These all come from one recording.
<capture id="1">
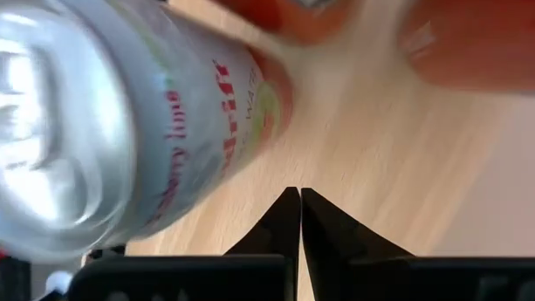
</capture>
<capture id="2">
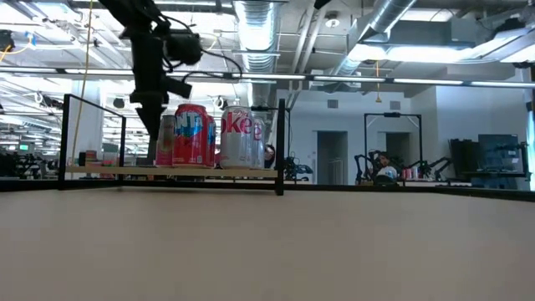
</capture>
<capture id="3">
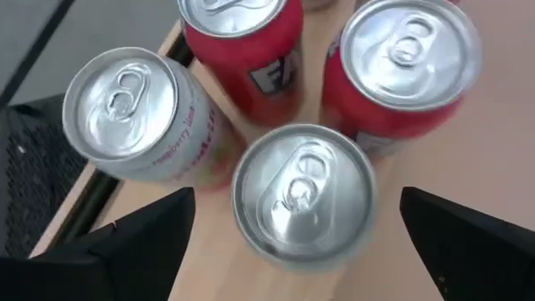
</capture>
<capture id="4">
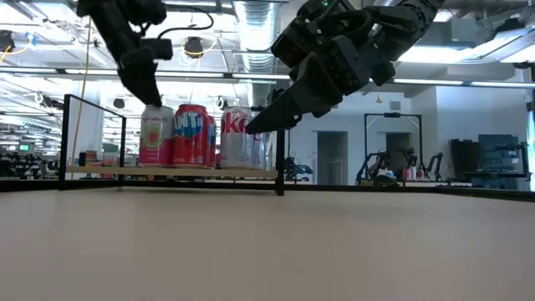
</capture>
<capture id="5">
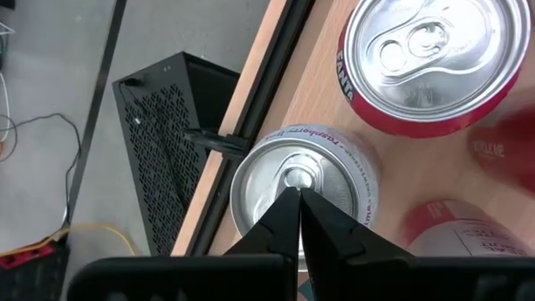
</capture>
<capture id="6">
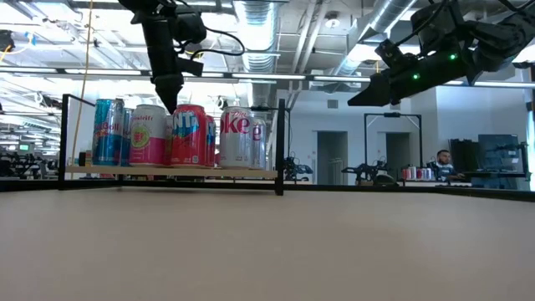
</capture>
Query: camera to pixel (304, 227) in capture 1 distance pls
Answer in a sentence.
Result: The range from the camera to pixel (304, 227) in capture 1 is 8.9 cm.
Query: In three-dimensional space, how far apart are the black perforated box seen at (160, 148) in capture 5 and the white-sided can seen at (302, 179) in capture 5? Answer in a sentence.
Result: A straight line from the black perforated box seen at (160, 148) in capture 5 to the white-sided can seen at (302, 179) in capture 5 would be 66.2 cm long.
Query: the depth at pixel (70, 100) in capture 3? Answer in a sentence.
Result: The distance between the lens and pixel (70, 100) in capture 3 is 12.2 cm.
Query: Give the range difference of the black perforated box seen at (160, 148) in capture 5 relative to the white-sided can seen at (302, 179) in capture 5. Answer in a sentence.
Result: The extra depth of the black perforated box seen at (160, 148) in capture 5 over the white-sided can seen at (302, 179) in capture 5 is 60.1 cm.
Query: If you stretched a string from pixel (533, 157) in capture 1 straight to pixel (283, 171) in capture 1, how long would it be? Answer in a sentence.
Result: The vector from pixel (533, 157) in capture 1 to pixel (283, 171) in capture 1 has a length of 15.4 cm.
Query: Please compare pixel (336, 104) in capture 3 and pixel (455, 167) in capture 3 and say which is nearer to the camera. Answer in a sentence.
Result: Between pixel (455, 167) in capture 3 and pixel (336, 104) in capture 3, the nearer to the camera turns out to be pixel (336, 104) in capture 3.
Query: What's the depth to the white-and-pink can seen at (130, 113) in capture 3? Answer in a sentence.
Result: The white-and-pink can seen at (130, 113) in capture 3 appears at a camera distance of 11.7 cm.
